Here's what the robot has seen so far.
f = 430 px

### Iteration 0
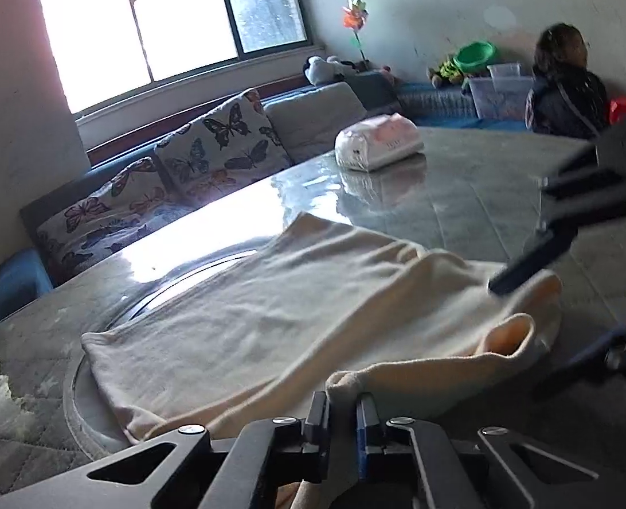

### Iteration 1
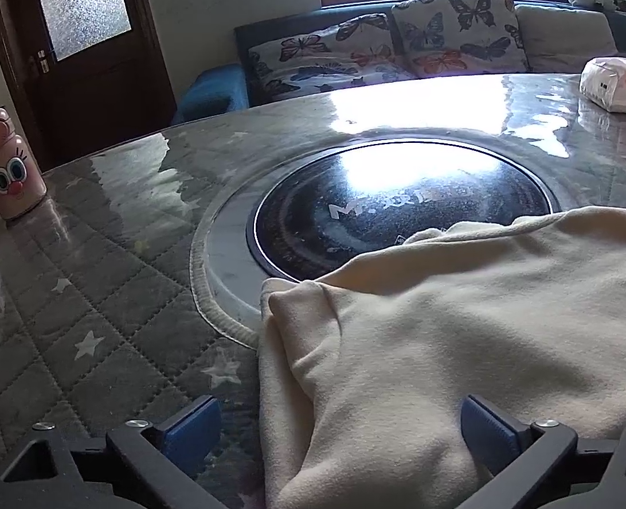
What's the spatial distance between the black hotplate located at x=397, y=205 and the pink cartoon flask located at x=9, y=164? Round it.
Around 0.50 meters, point to point.
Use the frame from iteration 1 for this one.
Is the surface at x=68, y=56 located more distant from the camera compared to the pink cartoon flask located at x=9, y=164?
Yep.
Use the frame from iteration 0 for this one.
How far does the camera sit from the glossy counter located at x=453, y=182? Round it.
Approximately 0.52 meters.
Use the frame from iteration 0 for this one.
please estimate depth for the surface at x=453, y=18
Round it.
The depth is 2.27 meters.
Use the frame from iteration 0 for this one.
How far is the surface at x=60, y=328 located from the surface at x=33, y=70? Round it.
They're about 1.84 meters apart.
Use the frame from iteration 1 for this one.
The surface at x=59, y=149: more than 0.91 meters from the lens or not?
Yep.
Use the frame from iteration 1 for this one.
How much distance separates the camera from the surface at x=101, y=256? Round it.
Close to 0.34 meters.
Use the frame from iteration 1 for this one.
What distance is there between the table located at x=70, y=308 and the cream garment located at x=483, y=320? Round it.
Estimated: 0.29 meters.
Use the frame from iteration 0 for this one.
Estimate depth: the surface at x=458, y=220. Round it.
0.42 meters.
